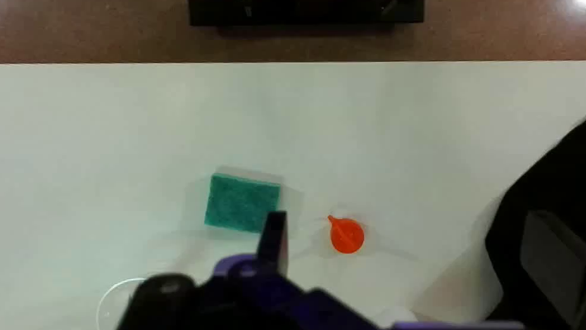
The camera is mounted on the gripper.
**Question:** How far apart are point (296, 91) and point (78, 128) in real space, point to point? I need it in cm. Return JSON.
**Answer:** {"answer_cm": 25.5}

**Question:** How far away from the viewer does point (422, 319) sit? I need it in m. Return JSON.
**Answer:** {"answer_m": 0.561}

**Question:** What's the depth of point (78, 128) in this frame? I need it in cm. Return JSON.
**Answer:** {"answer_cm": 52.2}

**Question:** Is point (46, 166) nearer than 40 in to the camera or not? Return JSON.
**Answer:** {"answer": true}

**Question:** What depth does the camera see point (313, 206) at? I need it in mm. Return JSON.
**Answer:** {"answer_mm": 540}

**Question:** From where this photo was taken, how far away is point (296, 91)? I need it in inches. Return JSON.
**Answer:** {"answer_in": 20.6}

